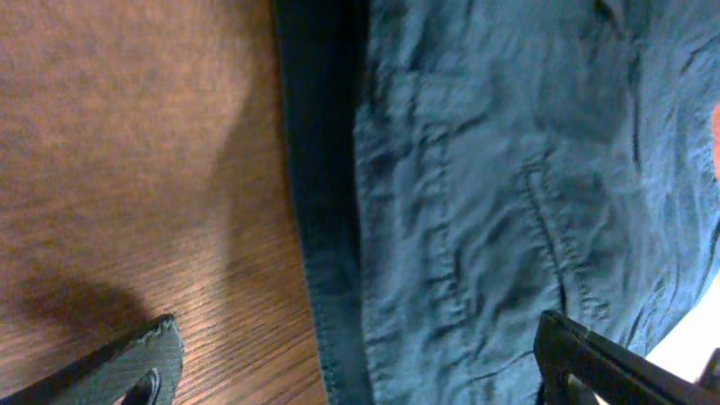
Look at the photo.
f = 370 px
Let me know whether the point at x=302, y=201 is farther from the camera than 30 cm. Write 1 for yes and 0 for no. 0
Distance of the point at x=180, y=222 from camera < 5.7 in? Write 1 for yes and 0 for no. 1
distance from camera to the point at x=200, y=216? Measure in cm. 10.4 cm
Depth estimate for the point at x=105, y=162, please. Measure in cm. 9.0 cm
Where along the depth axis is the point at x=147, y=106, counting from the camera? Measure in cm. 9.4 cm
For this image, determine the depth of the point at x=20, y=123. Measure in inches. 3.2 in
